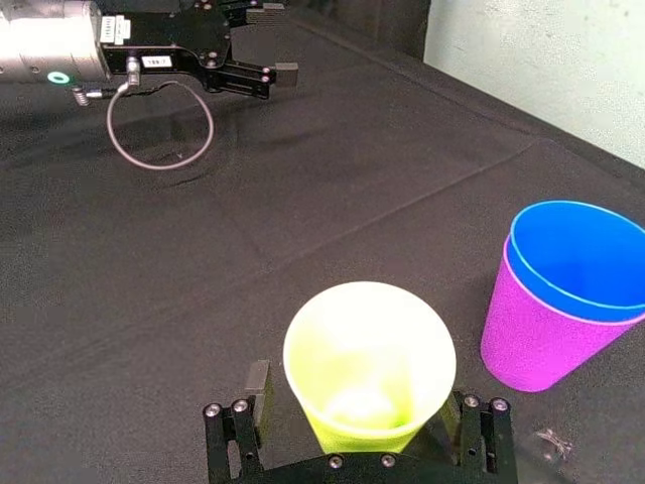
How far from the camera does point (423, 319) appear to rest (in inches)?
6.27

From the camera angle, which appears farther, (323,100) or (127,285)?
(323,100)

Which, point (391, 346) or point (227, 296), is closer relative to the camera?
point (391, 346)

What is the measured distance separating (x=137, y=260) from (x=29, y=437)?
126 millimetres

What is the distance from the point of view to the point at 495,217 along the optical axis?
0.322 m

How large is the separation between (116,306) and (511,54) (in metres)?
0.765

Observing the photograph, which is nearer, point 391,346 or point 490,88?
point 391,346

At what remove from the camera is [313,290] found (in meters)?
0.271

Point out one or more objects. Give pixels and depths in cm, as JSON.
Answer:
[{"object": "yellow-green cup", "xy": [369, 363], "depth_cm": 18.5}, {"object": "purple cup", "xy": [534, 338], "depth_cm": 17.8}, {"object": "blue cup", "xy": [579, 257], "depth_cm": 20.0}]

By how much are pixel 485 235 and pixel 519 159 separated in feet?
0.390

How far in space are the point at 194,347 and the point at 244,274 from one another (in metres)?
0.062

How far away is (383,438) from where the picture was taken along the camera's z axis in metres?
0.141

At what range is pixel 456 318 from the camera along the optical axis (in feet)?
0.834

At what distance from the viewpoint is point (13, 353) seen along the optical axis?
24.1cm

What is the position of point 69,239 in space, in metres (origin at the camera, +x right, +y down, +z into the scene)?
(-0.203, -0.007, 0.311)

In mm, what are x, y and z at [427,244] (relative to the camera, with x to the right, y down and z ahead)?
(77, -3, 301)

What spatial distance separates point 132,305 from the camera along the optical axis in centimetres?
26.5

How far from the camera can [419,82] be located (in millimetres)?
505
